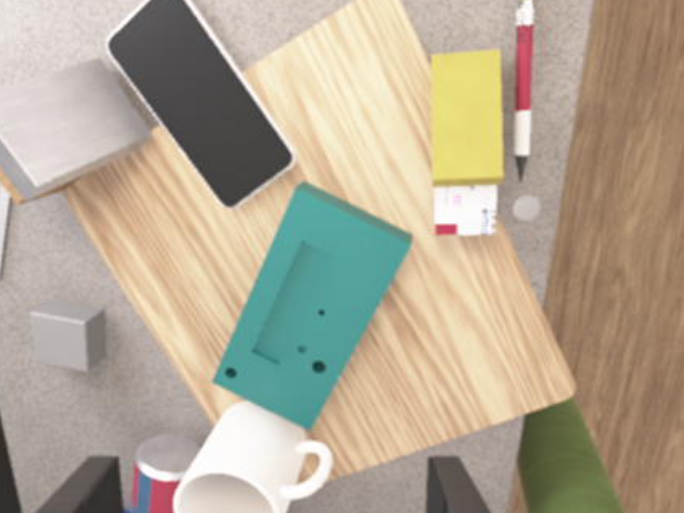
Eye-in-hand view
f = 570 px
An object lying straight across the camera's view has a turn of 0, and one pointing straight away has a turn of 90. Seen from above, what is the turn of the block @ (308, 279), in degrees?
65
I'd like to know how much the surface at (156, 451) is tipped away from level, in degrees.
90
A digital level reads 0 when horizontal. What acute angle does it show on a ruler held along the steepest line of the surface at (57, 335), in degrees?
0
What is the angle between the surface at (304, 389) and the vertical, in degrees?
90
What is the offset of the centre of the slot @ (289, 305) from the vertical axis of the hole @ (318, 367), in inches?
2
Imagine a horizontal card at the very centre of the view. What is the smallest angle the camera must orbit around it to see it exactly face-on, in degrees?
19
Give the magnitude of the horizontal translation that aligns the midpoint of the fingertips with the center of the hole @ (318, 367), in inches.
5
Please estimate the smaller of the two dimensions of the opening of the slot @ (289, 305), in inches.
1
